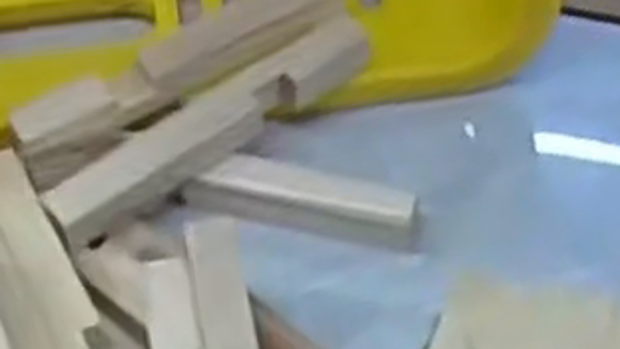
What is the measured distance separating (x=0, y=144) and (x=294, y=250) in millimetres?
121

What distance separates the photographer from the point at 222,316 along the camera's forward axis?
1.568ft

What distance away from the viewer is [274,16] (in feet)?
1.891

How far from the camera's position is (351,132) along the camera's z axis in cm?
58.7

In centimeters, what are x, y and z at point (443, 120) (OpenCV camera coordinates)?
(5.7, -2.3, 59.9)

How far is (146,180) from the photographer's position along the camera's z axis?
1.765 feet

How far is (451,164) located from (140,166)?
0.434ft

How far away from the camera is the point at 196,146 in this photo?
54.4 cm

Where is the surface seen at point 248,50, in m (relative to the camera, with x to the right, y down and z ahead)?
(-0.025, -0.050, 0.566)

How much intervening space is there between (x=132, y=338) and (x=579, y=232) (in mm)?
181

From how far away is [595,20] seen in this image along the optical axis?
634 millimetres

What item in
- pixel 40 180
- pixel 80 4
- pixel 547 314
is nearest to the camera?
pixel 547 314

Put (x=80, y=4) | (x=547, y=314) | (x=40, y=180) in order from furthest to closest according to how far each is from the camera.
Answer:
(x=80, y=4), (x=40, y=180), (x=547, y=314)

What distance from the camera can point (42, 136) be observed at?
0.542m

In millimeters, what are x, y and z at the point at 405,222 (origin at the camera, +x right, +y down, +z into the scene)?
(37, 18, 534)

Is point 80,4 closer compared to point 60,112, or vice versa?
point 60,112

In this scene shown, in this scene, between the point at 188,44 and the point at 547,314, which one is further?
the point at 188,44

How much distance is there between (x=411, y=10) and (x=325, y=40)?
63mm

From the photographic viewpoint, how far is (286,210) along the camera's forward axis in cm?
54.5

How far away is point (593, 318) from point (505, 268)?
0.222 ft

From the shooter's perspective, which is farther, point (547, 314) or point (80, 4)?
point (80, 4)

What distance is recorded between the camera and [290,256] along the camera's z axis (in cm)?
53.8

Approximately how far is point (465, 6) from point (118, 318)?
0.697 ft
